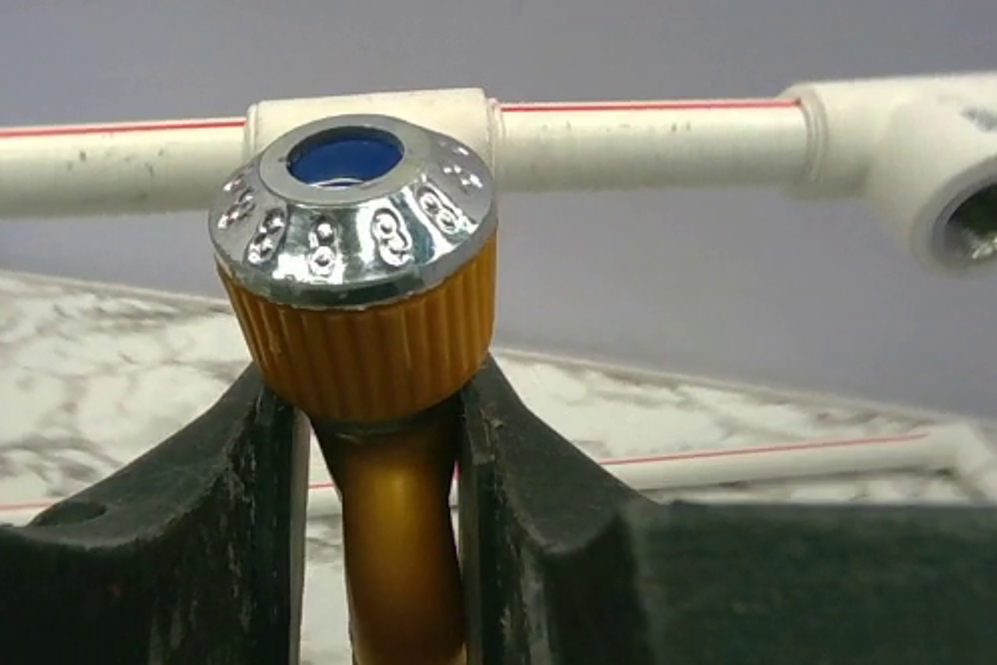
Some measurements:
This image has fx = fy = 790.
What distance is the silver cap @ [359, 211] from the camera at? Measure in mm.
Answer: Roughly 95 mm.
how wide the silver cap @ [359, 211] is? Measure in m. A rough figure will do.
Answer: Roughly 0.04 m.
